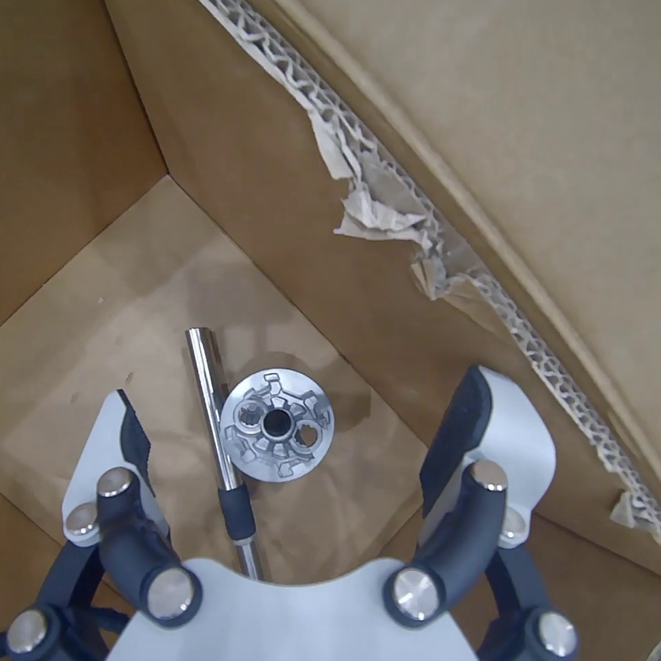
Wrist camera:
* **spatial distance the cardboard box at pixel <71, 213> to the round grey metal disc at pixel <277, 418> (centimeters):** 15.0
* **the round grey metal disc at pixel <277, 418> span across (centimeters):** 6.1
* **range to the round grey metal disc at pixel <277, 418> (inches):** 7.1
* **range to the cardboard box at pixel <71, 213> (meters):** 0.162
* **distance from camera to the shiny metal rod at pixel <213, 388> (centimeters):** 19.1
